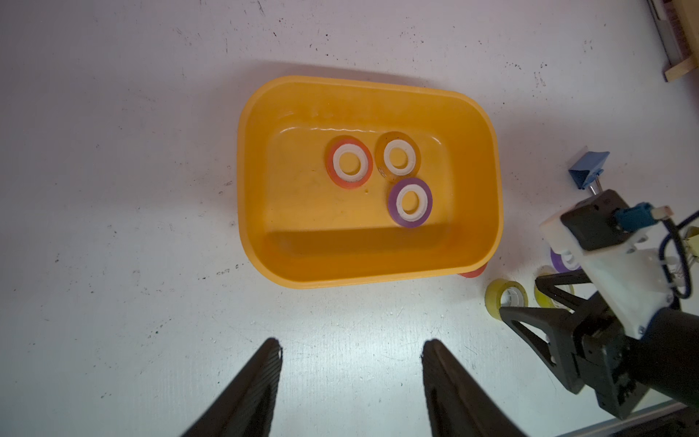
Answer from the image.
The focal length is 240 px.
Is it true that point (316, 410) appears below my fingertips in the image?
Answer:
yes
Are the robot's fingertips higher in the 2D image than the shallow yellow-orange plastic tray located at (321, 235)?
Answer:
no
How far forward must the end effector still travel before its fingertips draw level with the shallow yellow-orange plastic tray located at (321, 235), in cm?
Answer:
16.4 cm
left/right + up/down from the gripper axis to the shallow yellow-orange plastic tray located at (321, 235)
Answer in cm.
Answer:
left 3.0 cm, down 5.0 cm
